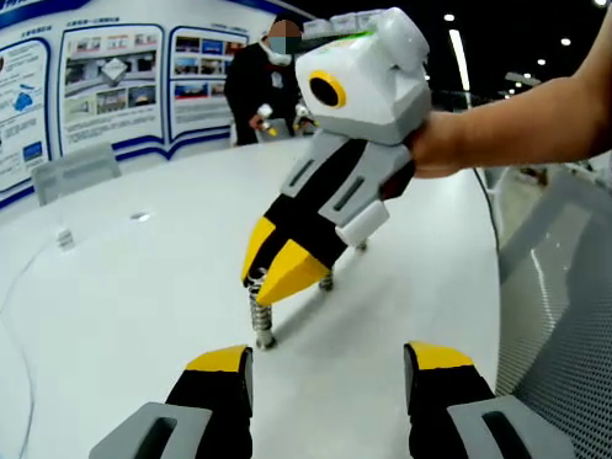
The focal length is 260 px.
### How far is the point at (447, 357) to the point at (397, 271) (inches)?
8.5 in.

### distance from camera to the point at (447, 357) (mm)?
83 mm.

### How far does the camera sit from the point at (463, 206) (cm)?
49.7 cm.

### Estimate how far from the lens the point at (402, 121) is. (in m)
0.133 m.

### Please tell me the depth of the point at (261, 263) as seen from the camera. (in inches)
7.0 in.

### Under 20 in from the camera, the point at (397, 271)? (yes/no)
Yes.

